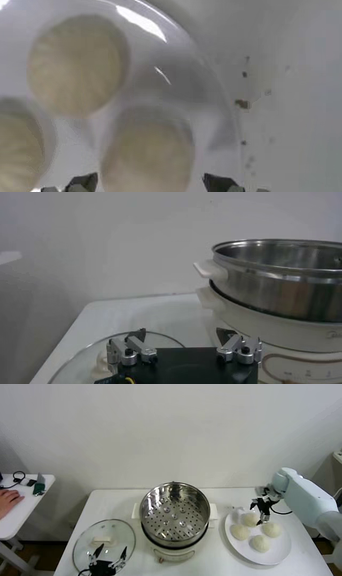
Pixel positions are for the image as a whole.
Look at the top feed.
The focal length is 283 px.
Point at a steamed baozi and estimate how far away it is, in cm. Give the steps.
Pixel: (146, 155)
Opposite edges: (101, 163), (192, 163)
Apparent size = 192 - 101 = 91 px
Real size ≈ 8.5 cm
Distance from the camera = focal length × real size / apparent size = 283 × 8.5 / 91 = 26.4 cm
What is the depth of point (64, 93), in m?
0.254
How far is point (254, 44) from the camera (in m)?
0.280
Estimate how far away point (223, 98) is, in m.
0.264
